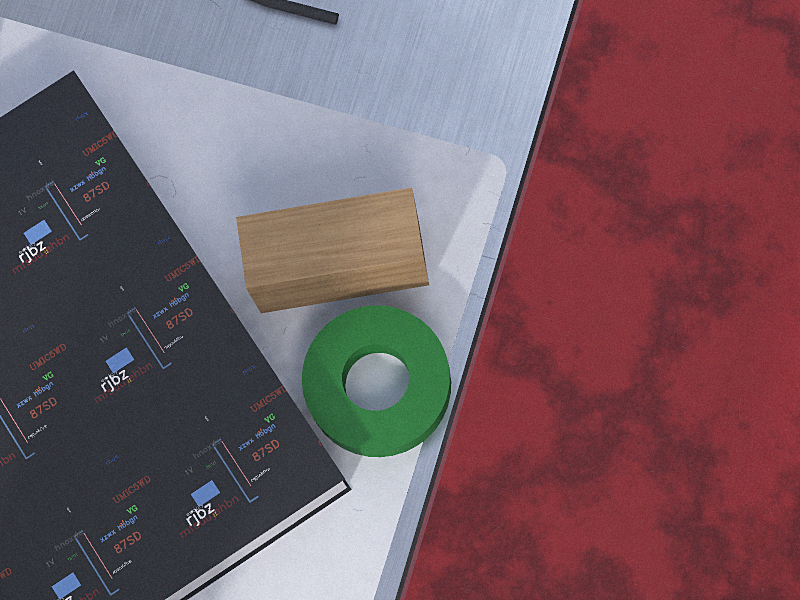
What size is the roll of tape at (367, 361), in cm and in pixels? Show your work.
Real size ~ 7.2 cm
Endpoints: (343, 313), (411, 448)
Size in pixels = sqrt((411 - 343)**2 + (448 - 313)**2) = 151 px
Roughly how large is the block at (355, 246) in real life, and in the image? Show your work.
Real size ~ 8.3 cm
Endpoints: (243, 265), (420, 236)
Size in pixels = sqrt((420 - 243)**2 + (265 - 236)**2) = 179 px
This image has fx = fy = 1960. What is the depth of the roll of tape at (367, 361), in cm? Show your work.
Distance from the camera = focal length * real size / size in pixels = 1960 * 7.2 / 151 = 93.5 cm
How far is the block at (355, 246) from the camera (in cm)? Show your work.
Distance from the camera = focal length * real size / size in pixels = 1960 * 8.3 / 179 = 90.9 cm
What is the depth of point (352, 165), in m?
0.972
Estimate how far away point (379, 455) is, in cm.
93.1
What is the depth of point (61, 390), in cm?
91.7
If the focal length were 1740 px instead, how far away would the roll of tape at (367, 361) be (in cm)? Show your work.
Distance from the camera = focal length * real size / size in pixels = 1740 * 7.2 / 151 = 83.0 cm
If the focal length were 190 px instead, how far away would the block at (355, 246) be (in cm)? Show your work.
Distance from the camera = focal length * real size / size in pixels = 190 * 8.3 / 179 = 8.8 cm
